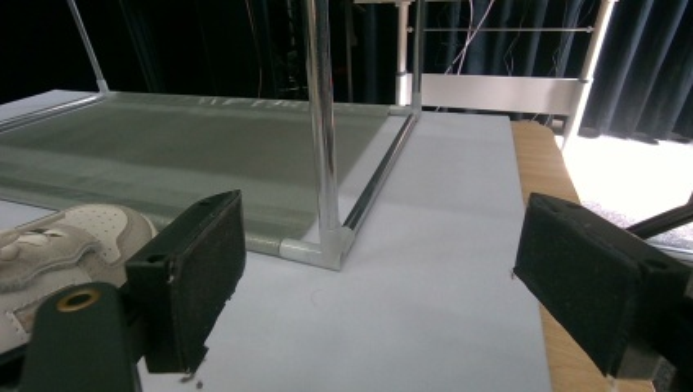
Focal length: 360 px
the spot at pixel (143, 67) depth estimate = 145.1 cm
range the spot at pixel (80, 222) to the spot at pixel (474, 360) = 18.6 cm
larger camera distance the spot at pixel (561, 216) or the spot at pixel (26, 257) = the spot at pixel (26, 257)
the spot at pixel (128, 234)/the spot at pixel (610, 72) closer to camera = the spot at pixel (128, 234)
